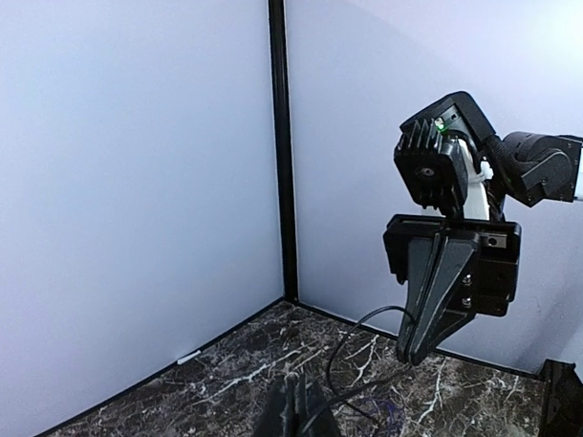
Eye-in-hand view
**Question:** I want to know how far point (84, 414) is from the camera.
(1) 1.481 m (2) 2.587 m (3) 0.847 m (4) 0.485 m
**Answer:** 4

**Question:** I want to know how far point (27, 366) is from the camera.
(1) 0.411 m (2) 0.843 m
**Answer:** 1

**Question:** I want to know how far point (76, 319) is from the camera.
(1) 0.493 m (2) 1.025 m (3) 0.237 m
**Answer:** 1

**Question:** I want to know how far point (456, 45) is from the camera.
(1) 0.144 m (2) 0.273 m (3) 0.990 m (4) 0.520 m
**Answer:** 4

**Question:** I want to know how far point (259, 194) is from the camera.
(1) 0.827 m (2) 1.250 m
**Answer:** 1

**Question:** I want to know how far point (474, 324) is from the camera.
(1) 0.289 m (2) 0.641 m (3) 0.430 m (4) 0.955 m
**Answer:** 2

